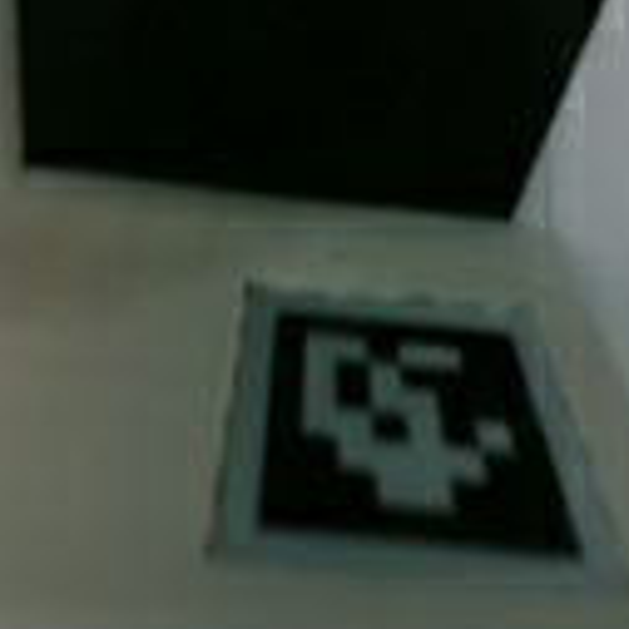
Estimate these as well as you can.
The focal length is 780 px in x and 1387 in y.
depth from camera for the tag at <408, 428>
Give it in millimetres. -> 60 mm.
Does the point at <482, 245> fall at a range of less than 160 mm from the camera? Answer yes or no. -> Yes.
